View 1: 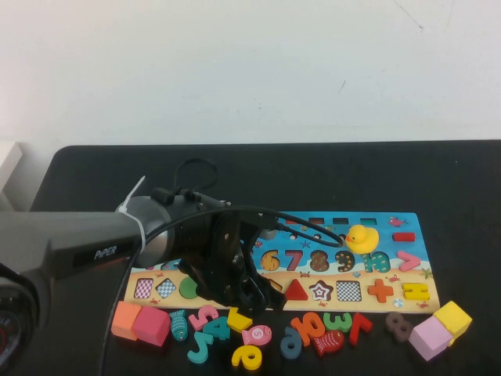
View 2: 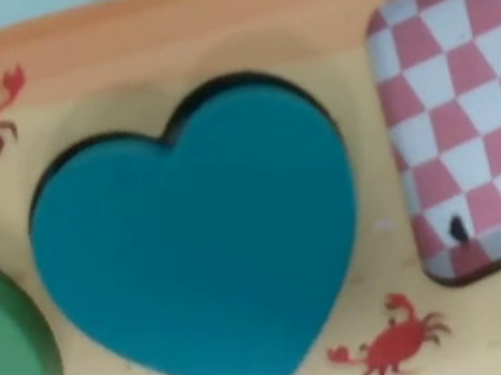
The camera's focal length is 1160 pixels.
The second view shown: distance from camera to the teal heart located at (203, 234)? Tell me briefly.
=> I'd estimate 0.128 meters.
